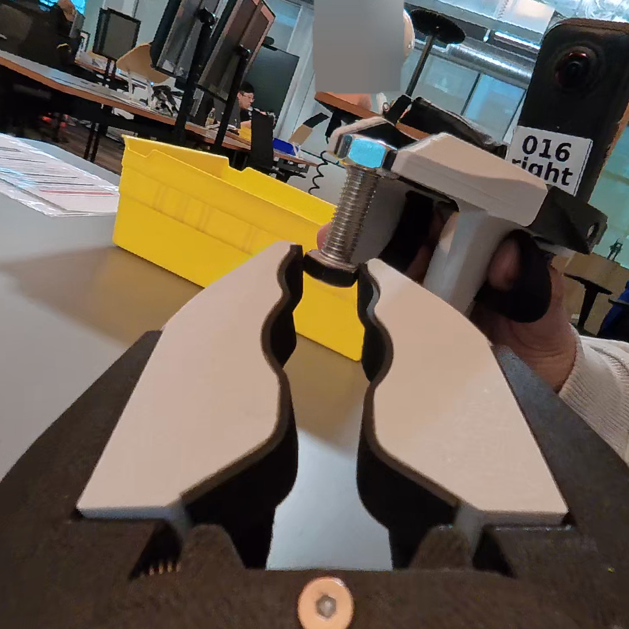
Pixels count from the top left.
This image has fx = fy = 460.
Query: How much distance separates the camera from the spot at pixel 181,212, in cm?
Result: 42.0cm.
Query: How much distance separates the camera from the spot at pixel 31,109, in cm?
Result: 260.4cm.
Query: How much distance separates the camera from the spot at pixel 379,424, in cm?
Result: 7.6cm.
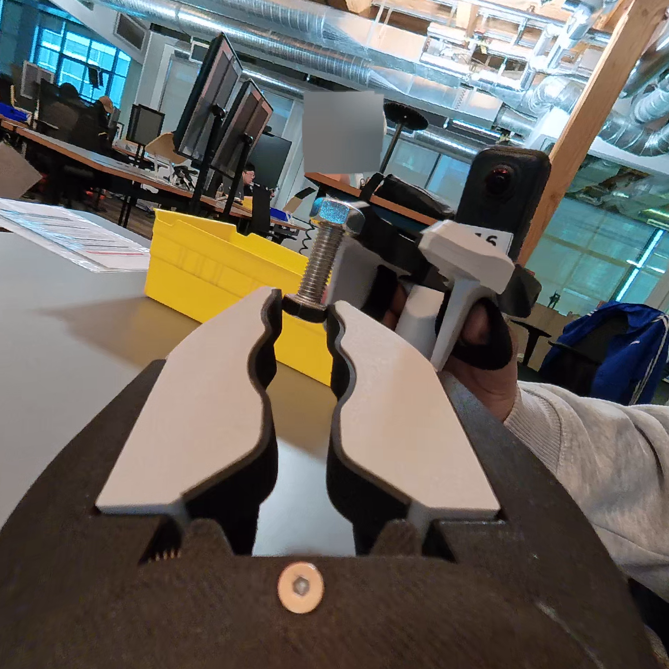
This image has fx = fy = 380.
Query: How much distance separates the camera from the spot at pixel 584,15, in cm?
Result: 238.0cm.
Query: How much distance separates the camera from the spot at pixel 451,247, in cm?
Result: 13.7cm.
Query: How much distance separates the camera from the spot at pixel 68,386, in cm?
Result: 24.4cm.
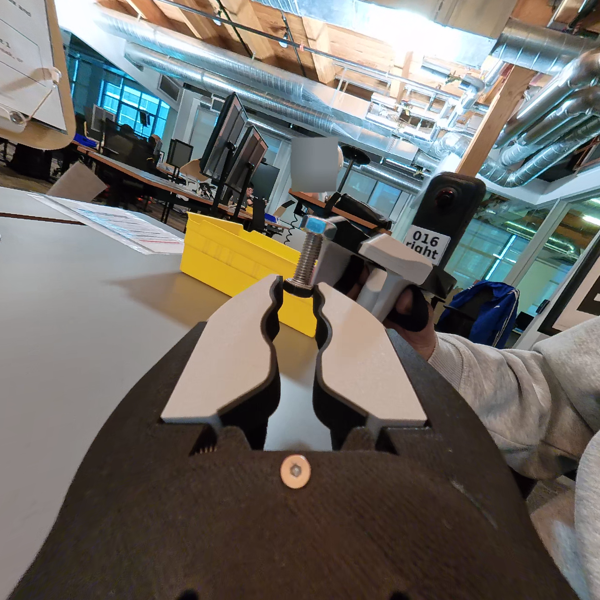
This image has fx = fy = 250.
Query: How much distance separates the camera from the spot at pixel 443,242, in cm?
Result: 23.0cm.
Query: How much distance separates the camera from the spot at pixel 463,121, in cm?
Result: 353.0cm.
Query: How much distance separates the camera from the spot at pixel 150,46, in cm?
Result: 498.9cm.
